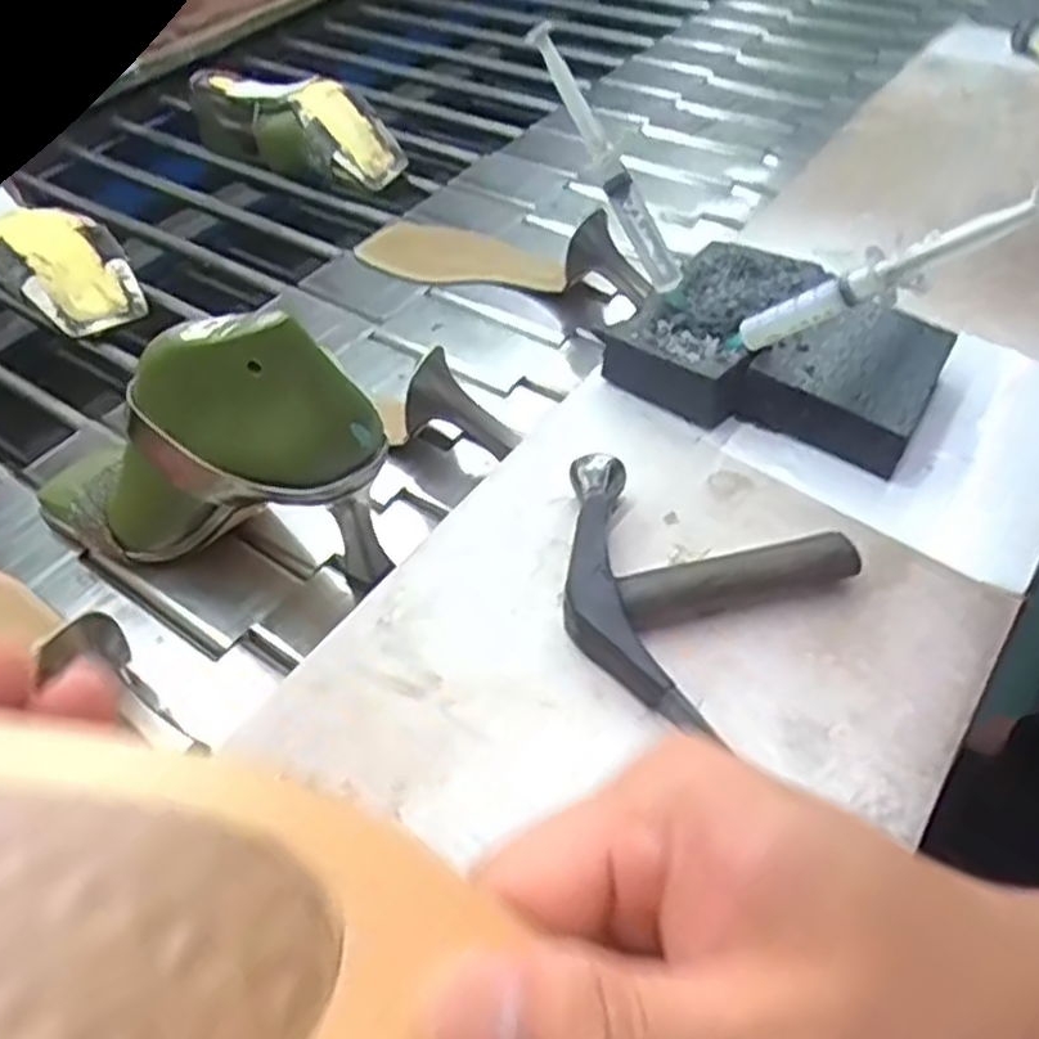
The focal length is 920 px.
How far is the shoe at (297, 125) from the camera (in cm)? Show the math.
Edges: (190, 102), (404, 151)
Actual size across the view: about 20.9 cm
Apparent size = sqrt((404 - 190)^2 + (151 - 102)^2) = 220 px
Distance = focal length * actual size / apparent size = 920 * 20.9 / 220 = 87.4 cm
